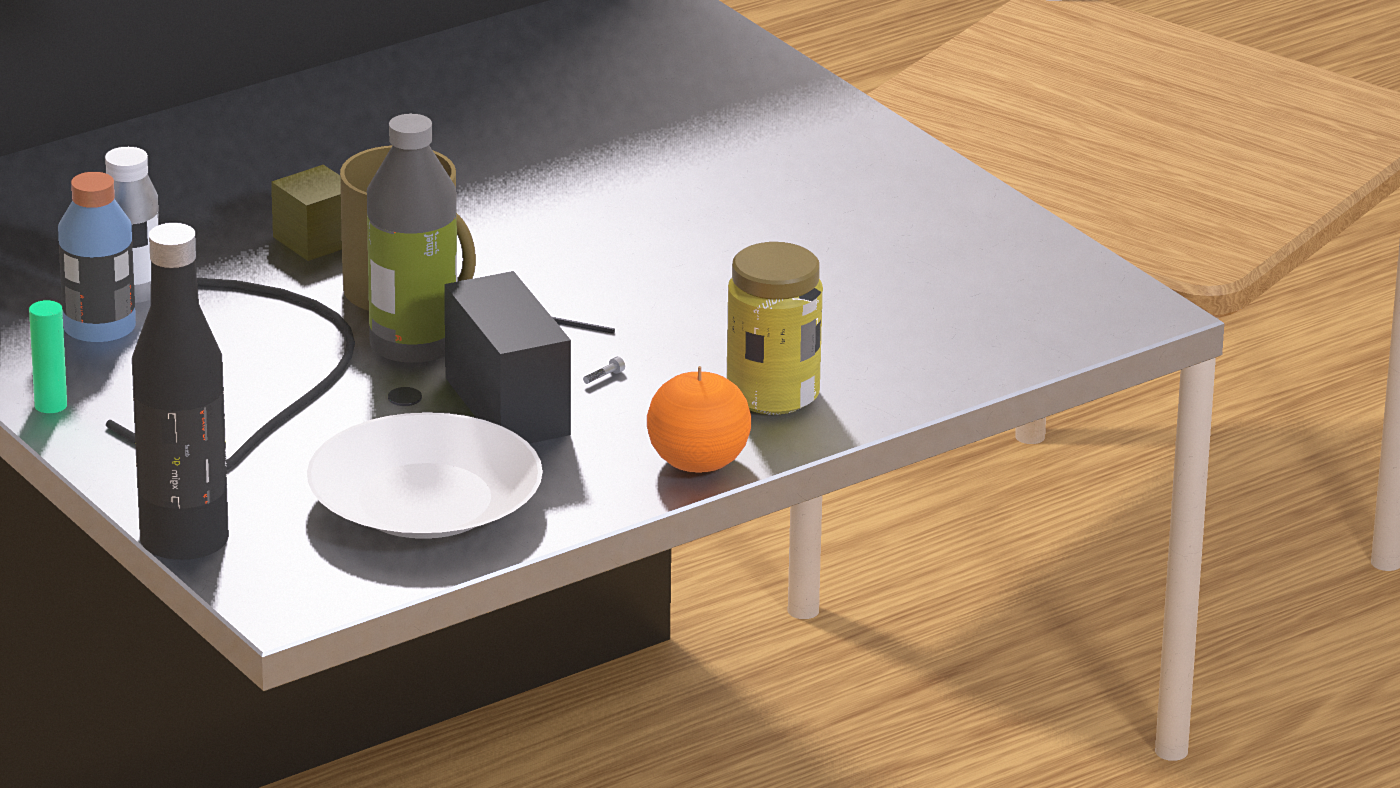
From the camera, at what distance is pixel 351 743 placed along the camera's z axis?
4.557 meters

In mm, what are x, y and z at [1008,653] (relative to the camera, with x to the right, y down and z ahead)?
(271, 228, 4714)

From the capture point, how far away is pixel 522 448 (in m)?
3.674

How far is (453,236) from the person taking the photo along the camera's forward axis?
3793 millimetres

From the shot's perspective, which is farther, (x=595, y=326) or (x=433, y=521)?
(x=595, y=326)

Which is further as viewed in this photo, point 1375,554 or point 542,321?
point 1375,554

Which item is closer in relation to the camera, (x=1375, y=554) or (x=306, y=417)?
(x=306, y=417)

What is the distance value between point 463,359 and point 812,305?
24.8cm

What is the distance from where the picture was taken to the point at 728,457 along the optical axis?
3.670 meters

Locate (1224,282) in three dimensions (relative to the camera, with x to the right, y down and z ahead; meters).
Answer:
(0.425, -0.090, 4.350)

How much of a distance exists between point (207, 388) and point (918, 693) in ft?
4.155

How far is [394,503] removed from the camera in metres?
3.644

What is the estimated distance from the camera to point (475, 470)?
368.1cm

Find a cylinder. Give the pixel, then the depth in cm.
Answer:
(48, 356), 372.7 cm

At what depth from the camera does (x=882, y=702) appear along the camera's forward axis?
15.235 ft

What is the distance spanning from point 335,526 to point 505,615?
98.2cm

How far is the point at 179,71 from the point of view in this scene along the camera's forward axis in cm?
415.0

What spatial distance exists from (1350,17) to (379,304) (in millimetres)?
2257
